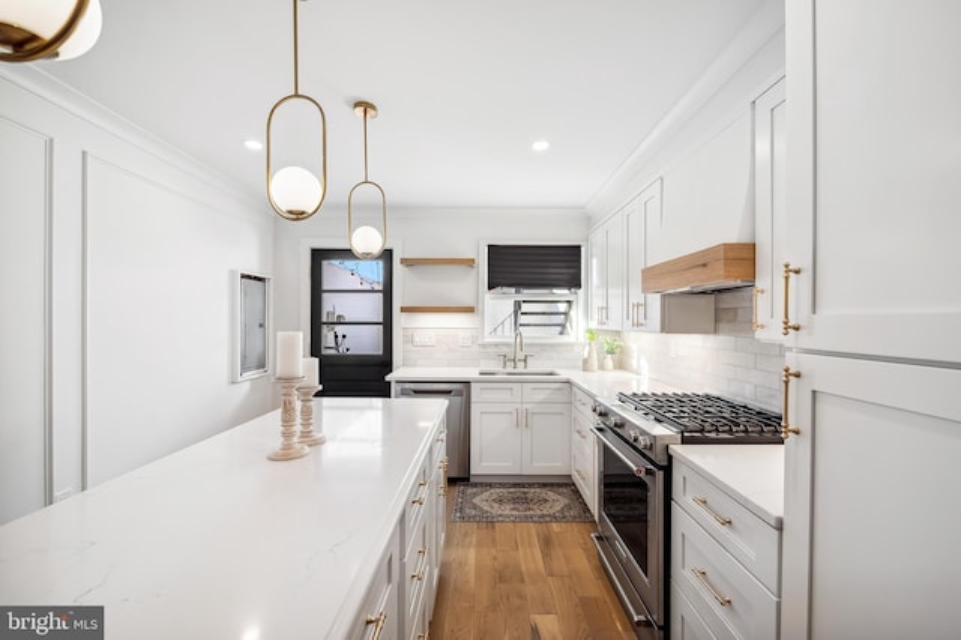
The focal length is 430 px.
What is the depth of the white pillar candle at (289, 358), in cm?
143.2
